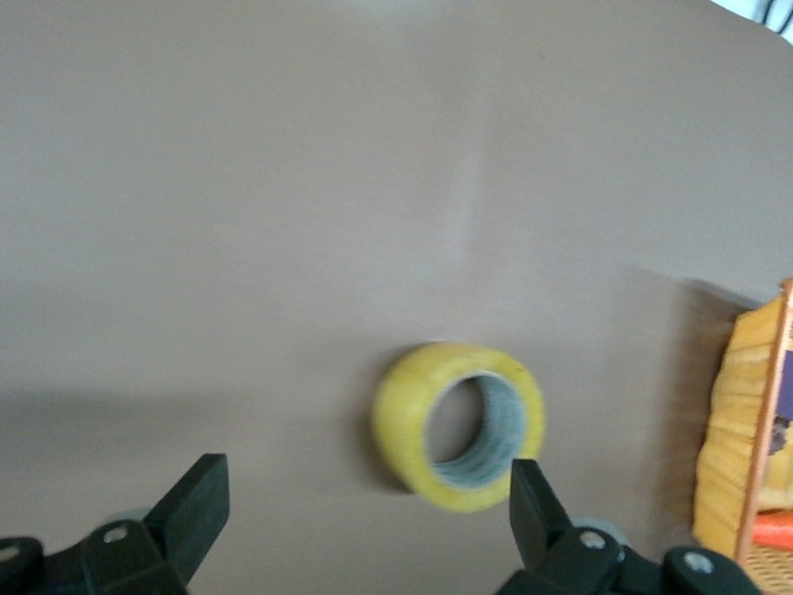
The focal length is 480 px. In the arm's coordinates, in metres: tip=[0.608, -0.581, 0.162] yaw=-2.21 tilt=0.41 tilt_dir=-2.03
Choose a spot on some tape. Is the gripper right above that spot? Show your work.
Tape: pixel (409, 428)
Where the gripper would land: (288, 395)
Gap right in the image ≈ 0.065 m
Gap up in the image ≈ -0.017 m
Image right, in the arm's axes = (cos(yaw), sin(yaw)) = (cos(-2.21), sin(-2.21)) = (-0.597, -0.803)
Image up, in the arm's axes = (-sin(yaw), cos(yaw)) = (0.803, -0.597)
Move = gap right × image right + gap up × image up = 0.065 × (-0.597, -0.803) + (-0.017) × (0.803, -0.597) = (-0.052, -0.042) m
Target = tip + move = (0.608, -0.581) + (-0.052, -0.042) = (0.556, -0.623) m
Length of the move = √((-0.052)² + (-0.042)²) = 0.067 m
Lined up (within 0.02 m)? 0.067 ≥ 0.02, so no
